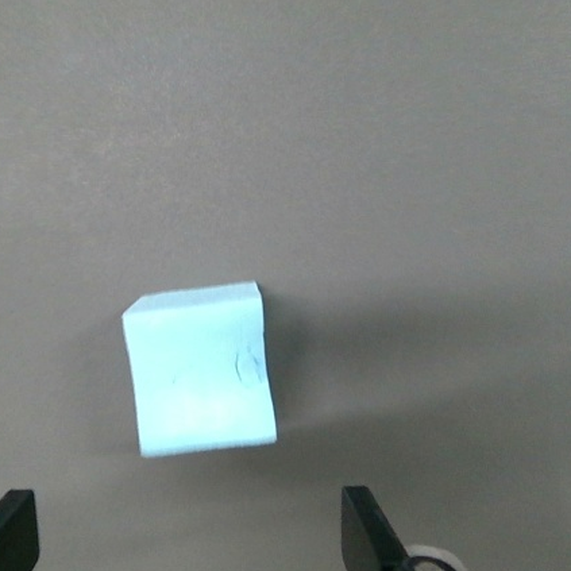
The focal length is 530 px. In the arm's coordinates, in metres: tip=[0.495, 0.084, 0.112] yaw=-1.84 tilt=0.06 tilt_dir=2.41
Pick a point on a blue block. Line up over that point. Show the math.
Blue block: pixel (200, 371)
Where the gripper would land: (210, 410)
Gap right in the picture ~ 0.001 m
Gap up in the picture ~ 0.038 m
Picture right, in the arm's axes = (cos(yaw), sin(yaw)) = (cos(-1.84), sin(-1.84)) = (-0.266, -0.964)
Picture up, in the arm's axes = (-sin(yaw), cos(yaw)) = (0.964, -0.266)
Move = gap right * picture right + gap up * picture up = 0.001 * (-0.266, -0.964) + 0.038 * (0.964, -0.266) = (0.036, -0.011) m
Target = tip + move = (0.495, 0.084) + (0.036, -0.011) = (0.531, 0.073) m
Distance to move = sqrt(0.036**2 + (-0.011)**2) = 0.038 m
Lined up to begin with (within 0.02 m)? 0.038 >= 0.02, so no
